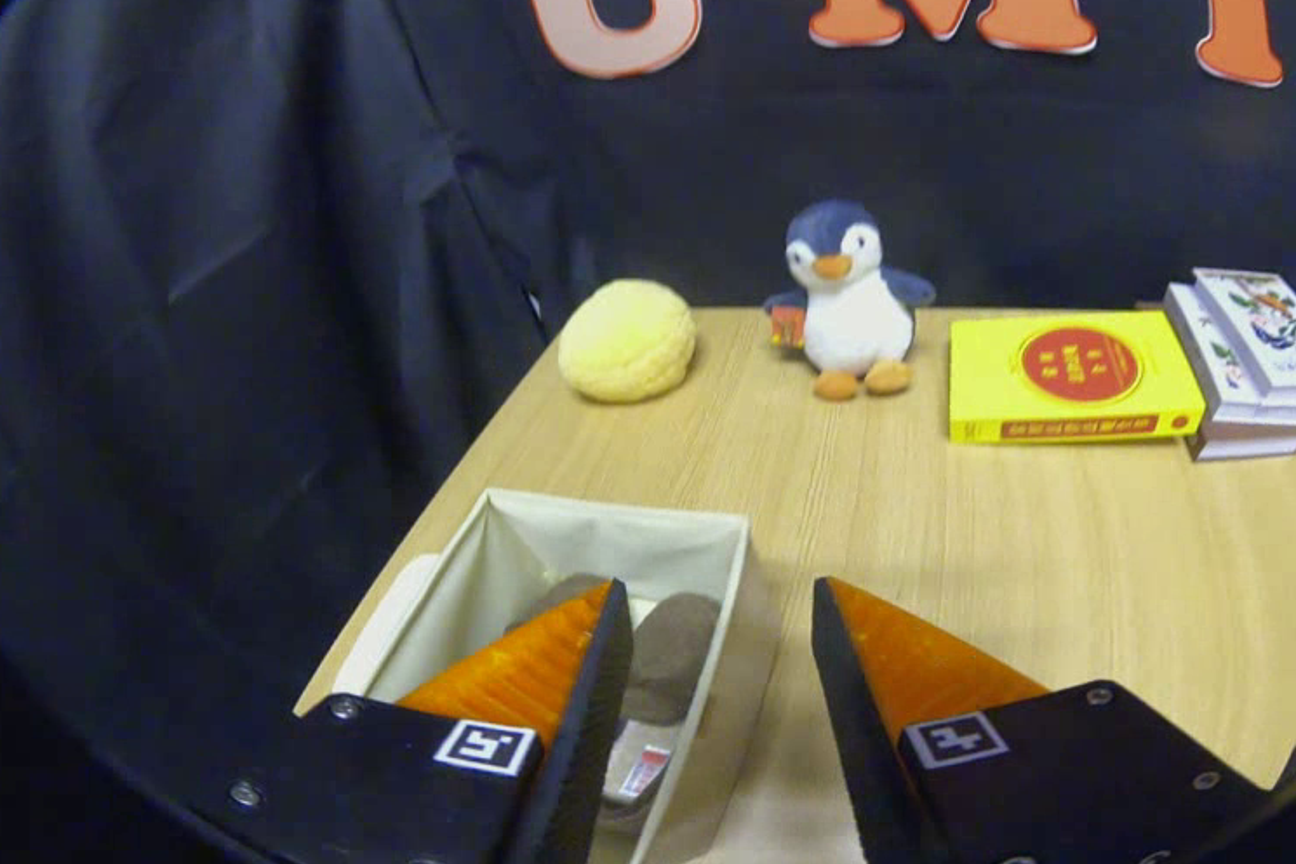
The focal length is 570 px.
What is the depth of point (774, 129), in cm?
70.0
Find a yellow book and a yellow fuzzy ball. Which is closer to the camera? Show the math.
Yellow book: at (1072, 378), depth ≈ 48.7 cm
Yellow fuzzy ball: at (627, 341), depth ≈ 61.7 cm
Compare the depths: 48.7 < 61.7
Closer to the camera: yellow book
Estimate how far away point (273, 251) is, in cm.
64.1
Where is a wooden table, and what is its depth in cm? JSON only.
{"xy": [1081, 579], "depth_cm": 36.2}
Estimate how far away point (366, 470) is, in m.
0.846
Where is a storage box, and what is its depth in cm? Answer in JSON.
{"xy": [715, 711], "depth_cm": 22.6}
